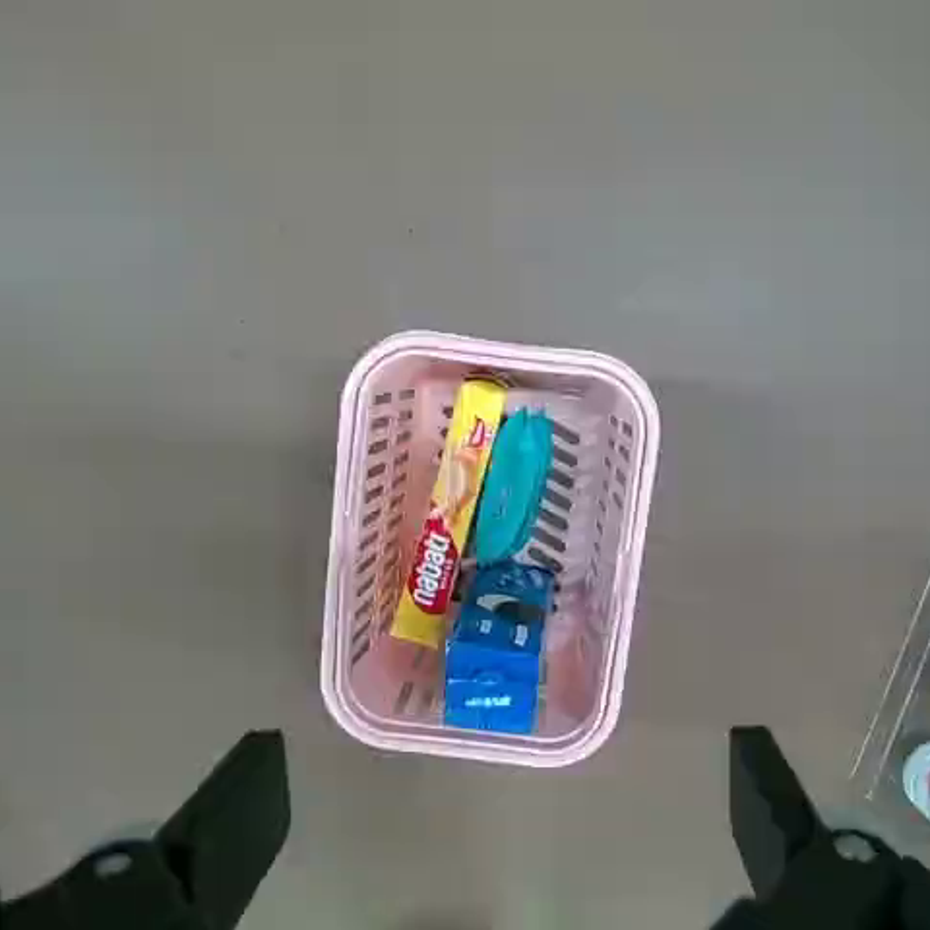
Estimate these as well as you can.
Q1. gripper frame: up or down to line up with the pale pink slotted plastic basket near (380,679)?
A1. down

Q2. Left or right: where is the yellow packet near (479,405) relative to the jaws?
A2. left

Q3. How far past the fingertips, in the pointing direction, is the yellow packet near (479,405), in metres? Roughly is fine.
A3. approximately 0.37 metres

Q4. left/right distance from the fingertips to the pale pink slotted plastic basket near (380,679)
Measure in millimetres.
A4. 122 millimetres left

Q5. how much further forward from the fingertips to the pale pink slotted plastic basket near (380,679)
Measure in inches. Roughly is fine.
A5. approximately 15 inches

